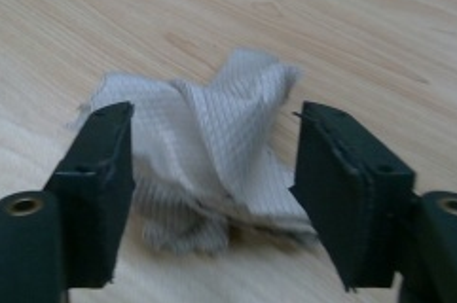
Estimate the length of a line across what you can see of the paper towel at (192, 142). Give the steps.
Physical size ≈ 7.1 cm
Edges: (186, 82), (203, 251)
Size in the image = sqrt((203 - 186)^2 + (251 - 82)^2) = 170 px
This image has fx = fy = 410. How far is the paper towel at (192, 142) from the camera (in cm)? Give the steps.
Distance from the camera = focal length * physical size / size in the image = 410 * 7.1 / 170 = 17.1 cm
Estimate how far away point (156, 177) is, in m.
0.161
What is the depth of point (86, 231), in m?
0.074
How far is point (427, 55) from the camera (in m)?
0.238
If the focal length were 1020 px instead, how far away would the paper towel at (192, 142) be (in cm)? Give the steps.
Distance from the camera = focal length * physical size / size in the image = 1020 * 7.1 / 170 = 42.6 cm
